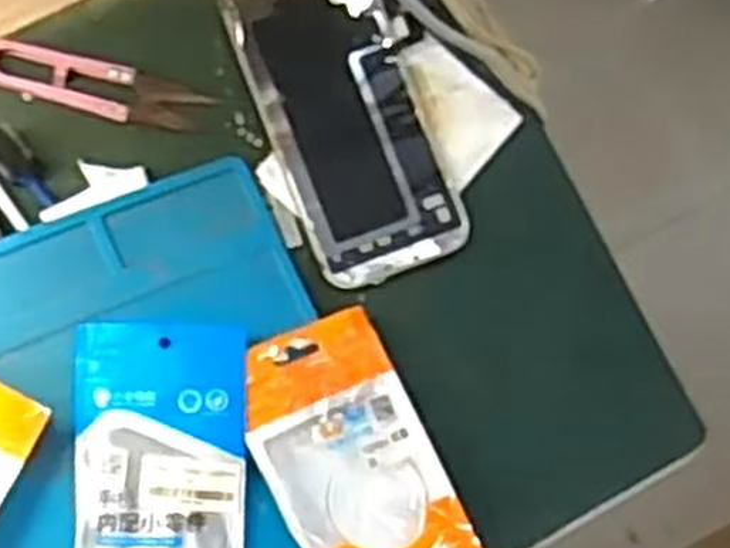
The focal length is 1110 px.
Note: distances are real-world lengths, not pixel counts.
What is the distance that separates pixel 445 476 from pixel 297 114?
17.1 cm

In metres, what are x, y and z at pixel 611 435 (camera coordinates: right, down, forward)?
(0.110, 0.073, 0.506)

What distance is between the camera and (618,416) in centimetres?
50.8

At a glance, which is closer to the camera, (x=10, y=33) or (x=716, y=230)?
(x=10, y=33)

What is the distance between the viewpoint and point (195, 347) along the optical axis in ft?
1.485

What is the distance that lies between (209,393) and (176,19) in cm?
16.6

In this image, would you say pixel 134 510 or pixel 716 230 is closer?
pixel 134 510

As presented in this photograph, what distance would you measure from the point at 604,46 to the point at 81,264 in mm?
1173

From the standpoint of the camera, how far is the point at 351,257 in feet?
1.614

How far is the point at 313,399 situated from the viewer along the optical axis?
1.523 feet

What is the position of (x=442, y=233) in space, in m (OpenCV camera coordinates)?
(0.033, -0.017, 0.499)

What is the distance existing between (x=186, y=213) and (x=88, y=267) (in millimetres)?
49

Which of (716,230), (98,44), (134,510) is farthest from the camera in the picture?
(716,230)

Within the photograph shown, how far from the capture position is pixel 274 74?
50.1 centimetres

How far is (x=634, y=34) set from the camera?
1.496 meters

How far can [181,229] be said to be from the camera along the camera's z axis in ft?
1.549

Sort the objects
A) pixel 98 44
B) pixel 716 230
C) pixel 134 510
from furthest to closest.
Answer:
pixel 716 230 → pixel 98 44 → pixel 134 510

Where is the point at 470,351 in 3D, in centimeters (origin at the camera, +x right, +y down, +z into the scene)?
(4.7, 3.5, 50.1)

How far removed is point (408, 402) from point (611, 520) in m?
0.895

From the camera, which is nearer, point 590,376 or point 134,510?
point 134,510

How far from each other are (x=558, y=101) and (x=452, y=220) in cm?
109.3

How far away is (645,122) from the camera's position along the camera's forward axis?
60.59 inches

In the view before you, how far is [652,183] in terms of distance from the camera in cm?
156.2
